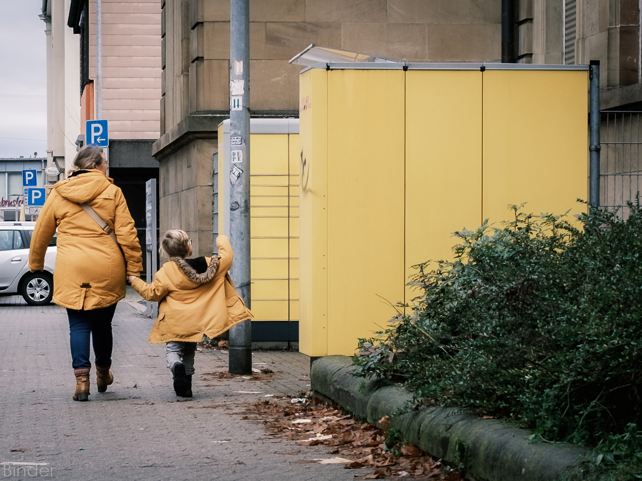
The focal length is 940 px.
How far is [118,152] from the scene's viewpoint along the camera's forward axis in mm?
24932

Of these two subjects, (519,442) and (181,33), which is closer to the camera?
(519,442)

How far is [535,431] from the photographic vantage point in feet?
13.0

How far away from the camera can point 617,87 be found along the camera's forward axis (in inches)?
364

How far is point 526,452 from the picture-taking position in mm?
3783

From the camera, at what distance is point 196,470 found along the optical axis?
4.78 metres

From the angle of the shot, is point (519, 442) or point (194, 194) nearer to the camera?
point (519, 442)

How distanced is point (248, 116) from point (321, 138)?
1.67 metres

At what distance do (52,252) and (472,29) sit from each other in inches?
411

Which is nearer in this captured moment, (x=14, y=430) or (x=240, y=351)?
(x=14, y=430)

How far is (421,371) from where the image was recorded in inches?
208

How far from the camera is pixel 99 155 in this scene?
748 cm

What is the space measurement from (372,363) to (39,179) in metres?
75.9

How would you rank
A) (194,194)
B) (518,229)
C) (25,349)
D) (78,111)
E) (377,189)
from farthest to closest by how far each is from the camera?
(78,111)
(194,194)
(25,349)
(377,189)
(518,229)

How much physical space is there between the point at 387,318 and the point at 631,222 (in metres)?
2.90

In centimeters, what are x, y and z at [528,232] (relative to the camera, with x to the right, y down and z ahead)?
(124, -5, 562)

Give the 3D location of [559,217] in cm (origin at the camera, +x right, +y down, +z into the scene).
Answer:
(144, -14, 572)

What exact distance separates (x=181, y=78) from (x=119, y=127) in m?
14.4

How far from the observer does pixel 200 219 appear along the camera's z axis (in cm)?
1266

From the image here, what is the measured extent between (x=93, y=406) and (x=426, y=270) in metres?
2.72

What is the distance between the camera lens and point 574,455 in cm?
359

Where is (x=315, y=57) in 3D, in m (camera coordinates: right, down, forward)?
(-0.05, -1.61, 8.29)

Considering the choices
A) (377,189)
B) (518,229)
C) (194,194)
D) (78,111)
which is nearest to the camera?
(518,229)
